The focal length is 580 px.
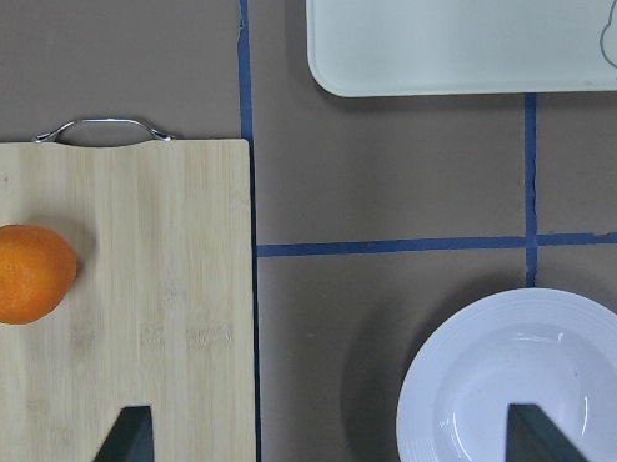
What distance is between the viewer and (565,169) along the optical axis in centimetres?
50.9

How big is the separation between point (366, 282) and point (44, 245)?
26.1cm

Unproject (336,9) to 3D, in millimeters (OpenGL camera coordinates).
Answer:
(23, 185, -480)

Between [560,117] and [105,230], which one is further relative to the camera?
[560,117]

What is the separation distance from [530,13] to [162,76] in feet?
1.031

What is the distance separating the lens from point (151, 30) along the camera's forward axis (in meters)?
0.474

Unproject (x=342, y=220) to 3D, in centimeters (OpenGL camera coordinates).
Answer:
(2.9, 0.9, -49.7)

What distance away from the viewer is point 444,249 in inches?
19.93

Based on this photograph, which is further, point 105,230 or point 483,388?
point 483,388

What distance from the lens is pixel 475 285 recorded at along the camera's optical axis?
511 mm

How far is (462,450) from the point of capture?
1.670 ft

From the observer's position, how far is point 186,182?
0.476m

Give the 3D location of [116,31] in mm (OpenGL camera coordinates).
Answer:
(-160, 167, -472)

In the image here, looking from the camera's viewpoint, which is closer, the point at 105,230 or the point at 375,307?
the point at 105,230

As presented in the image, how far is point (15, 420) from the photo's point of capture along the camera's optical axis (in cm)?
47.9

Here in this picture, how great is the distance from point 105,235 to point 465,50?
339 mm

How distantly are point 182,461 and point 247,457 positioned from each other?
2.16 inches

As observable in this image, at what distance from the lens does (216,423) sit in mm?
492

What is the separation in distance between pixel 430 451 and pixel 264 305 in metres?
0.182

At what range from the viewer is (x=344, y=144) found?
49.2cm

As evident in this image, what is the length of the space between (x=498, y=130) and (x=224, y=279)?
266 millimetres
